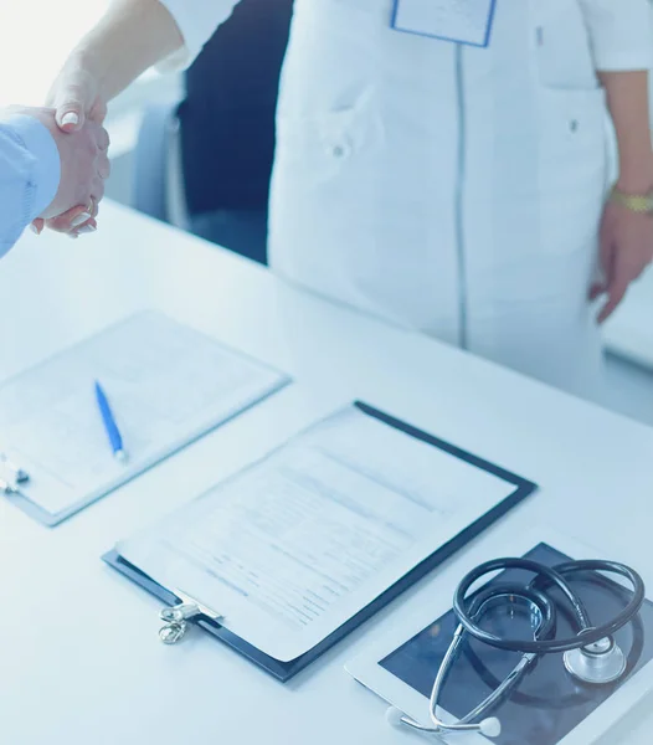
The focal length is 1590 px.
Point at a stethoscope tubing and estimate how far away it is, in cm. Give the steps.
Position in the image: (565, 589)
Edges: (453, 609), (642, 599)
Span in pixels = sqrt((642 - 453)**2 + (609 - 599)**2) = 189 px
True span ~ 15.3 cm
Distance from the camera = focal length * true span / span in pixels = 1590 * 15.3 / 189 = 128.7 cm
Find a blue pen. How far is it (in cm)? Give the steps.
Position in the image: (109, 424)
Edges: (96, 380), (122, 461)
Span in pixels = sqrt((122 - 96)**2 + (461 - 380)**2) = 85 px
True span ~ 8.4 cm
Distance from the camera = focal length * true span / span in pixels = 1590 * 8.4 / 85 = 157.1 cm
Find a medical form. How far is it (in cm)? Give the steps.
Position in the image: (314, 528)
Edges: (162, 584), (482, 468)
Span in pixels = sqrt((482 - 162)**2 + (584 - 468)**2) = 340 px
True span ~ 30.9 cm
Distance from the camera = focal length * true span / span in pixels = 1590 * 30.9 / 340 = 144.5 cm
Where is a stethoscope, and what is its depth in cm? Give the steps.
Position in the image: (531, 596)
Edges: (387, 713), (641, 579)
Span in pixels = sqrt((641 - 387)**2 + (713 - 579)**2) = 287 px
True span ~ 22.9 cm
Distance from the camera = focal length * true span / span in pixels = 1590 * 22.9 / 287 = 126.9 cm
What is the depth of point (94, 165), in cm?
163.7
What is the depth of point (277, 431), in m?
1.585
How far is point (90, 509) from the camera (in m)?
1.499
